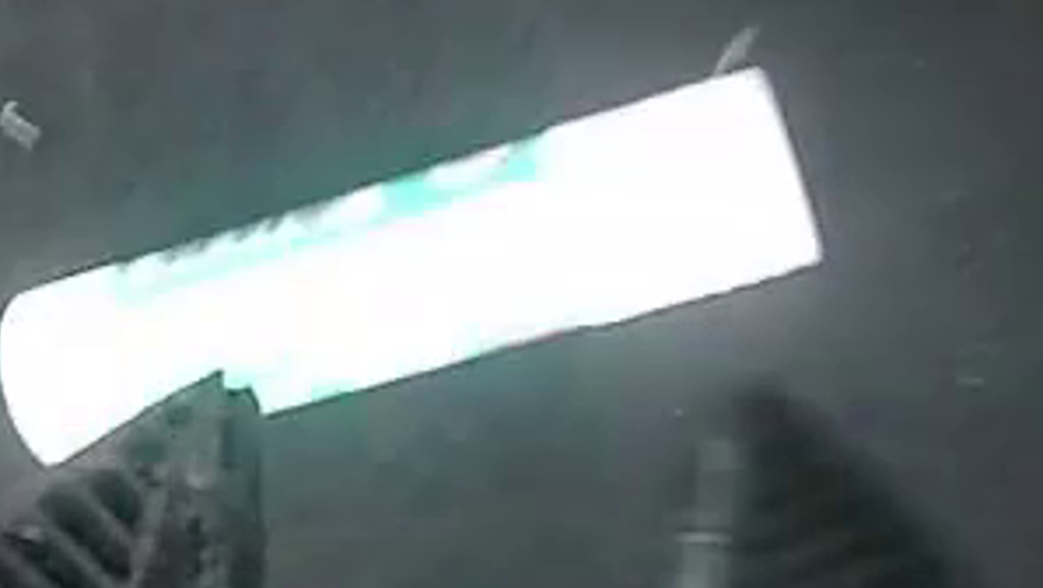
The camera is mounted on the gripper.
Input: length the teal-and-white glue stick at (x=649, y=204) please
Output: About 9.0 centimeters.
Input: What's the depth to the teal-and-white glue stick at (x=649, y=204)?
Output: It's roughly 16.6 centimeters from the lens.
